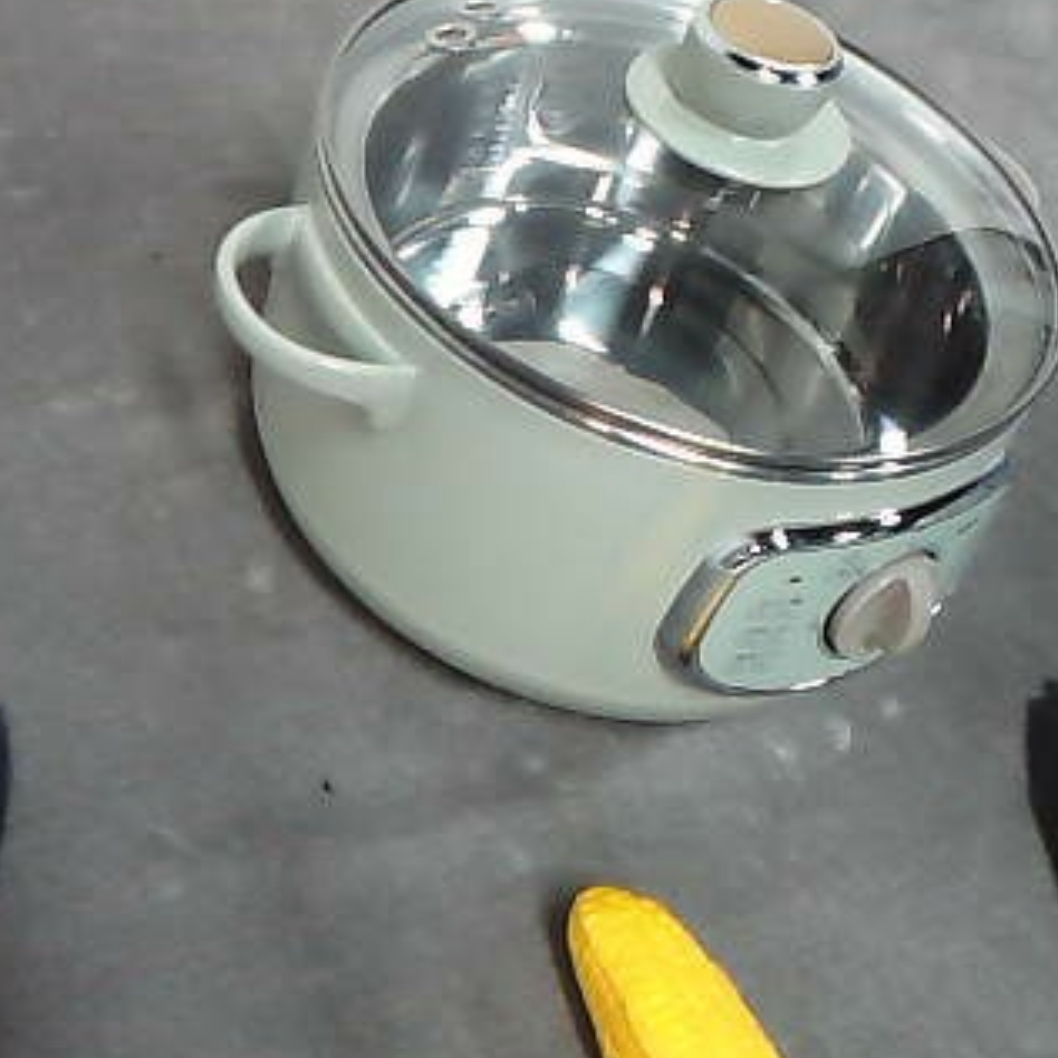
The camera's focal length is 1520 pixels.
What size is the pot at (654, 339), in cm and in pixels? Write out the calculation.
Actual span ~ 22.2 cm
Edge pixels: (317, 145), (972, 550)
Span in the image = sqrt((972 - 317)**2 + (550 - 145)**2) = 770 px
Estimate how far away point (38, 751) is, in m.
0.432
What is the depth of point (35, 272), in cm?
56.2
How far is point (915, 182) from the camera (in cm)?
52.3
